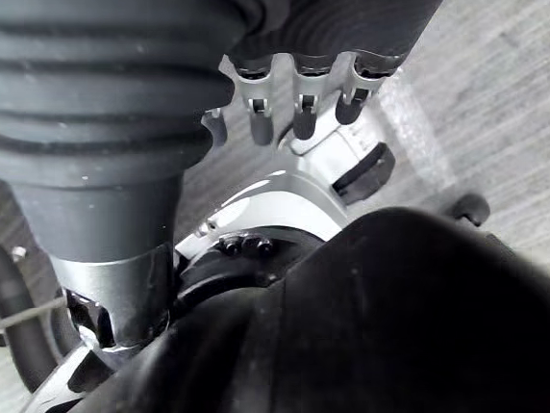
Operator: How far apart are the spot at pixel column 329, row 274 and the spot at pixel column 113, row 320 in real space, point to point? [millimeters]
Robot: 56 mm.
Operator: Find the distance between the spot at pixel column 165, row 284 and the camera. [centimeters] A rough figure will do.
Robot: 8 cm.
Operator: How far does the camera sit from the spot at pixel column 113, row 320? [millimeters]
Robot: 73 mm.
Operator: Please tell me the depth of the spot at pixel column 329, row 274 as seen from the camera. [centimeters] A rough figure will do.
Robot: 7 cm.
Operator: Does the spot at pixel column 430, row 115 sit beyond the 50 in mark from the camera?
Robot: Nope.
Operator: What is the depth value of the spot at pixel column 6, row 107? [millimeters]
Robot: 41 mm.
